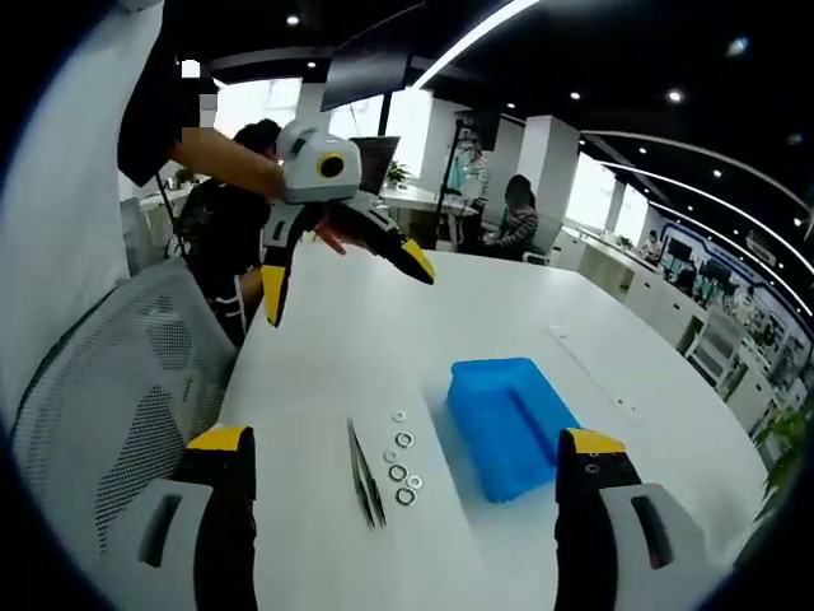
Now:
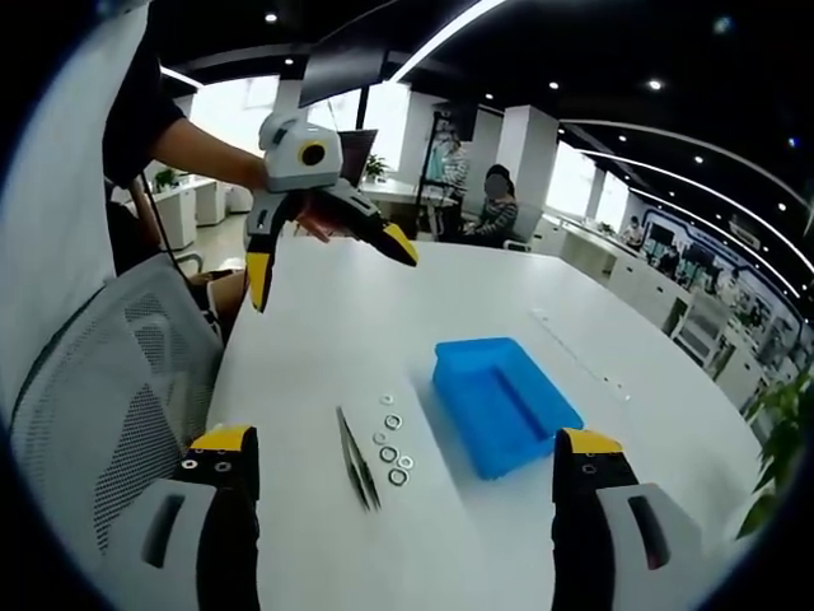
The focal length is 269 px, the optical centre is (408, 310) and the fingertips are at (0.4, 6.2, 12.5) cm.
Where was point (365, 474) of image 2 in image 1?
[373, 491]
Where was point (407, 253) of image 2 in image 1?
[425, 271]
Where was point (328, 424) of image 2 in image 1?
[338, 437]
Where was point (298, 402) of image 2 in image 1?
[308, 414]
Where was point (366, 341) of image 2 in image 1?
[381, 356]
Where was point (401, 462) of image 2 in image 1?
[410, 482]
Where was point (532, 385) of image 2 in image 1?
[546, 406]
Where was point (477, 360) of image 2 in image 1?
[493, 380]
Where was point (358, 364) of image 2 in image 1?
[371, 379]
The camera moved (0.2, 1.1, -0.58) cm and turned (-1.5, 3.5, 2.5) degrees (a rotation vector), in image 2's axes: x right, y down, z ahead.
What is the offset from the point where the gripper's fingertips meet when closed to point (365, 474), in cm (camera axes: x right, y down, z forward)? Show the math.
Match in image 1: (373, 491)
Lens distortion: too large to triangulate
Estimated depth ~ 21.3 cm
Right of the camera ~ -3.9 cm
Down from the camera ~ 15.0 cm
Offset = (right, down, depth) - fingertips = (-3.9, 15.0, 21.3) - (0.4, 6.2, 12.5) = (-4.3, 8.8, 8.8) cm
If I closed now, would that point be between the fingertips? no
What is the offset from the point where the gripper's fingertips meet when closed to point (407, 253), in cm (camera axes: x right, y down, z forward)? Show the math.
Match in image 1: (425, 271)
Lens distortion: small
Without the rotation = (425, 271) rotated by (1.5, -3.5, -2.5) degrees = (407, 264)
Disparity in y = 264 - 253 = 11 px
Pixels from centre = 264 - 310 = -46 px
Depth = (focal length * move down - pixels from centre * move ahead) / disparity = (269 * 1.1 - (-46) * (-0.58)) / 11 = (295.9 - 26.68) / 11 = 269.22 / 11 = 24.5 cm
Right of the camera = (x - centre x) * depth / focal length = (407 - 408) * 24.5 / 269 = -0.1 cm
Down from the camera = (y - centre y) * depth / focal length = (253 - 310) * 24.5 / 269 = -5.2 cm
Offset = (right, down, depth) - fingertips = (-0.1, -5.2, 24.5) - (0.4, 6.2, 12.5) = (-0.5, -11.4, 12.0) cm
If I closed now, would that point be between the fingertips? no
